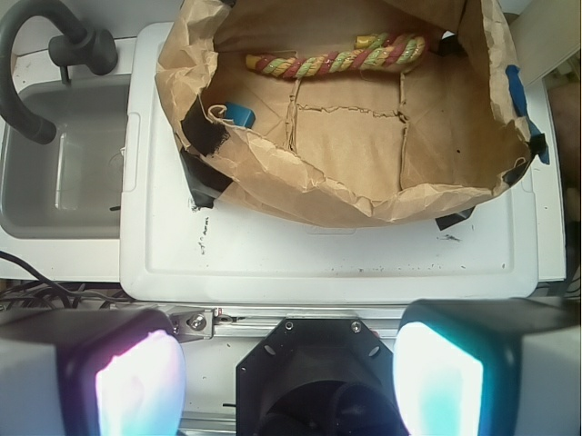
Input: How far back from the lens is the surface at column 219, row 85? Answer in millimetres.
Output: 296
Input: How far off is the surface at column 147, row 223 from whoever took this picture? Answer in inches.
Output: 11.5
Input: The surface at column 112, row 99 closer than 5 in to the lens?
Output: No.
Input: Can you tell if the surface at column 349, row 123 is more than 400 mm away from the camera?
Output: No.
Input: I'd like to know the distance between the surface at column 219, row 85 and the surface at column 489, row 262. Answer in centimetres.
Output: 31.6
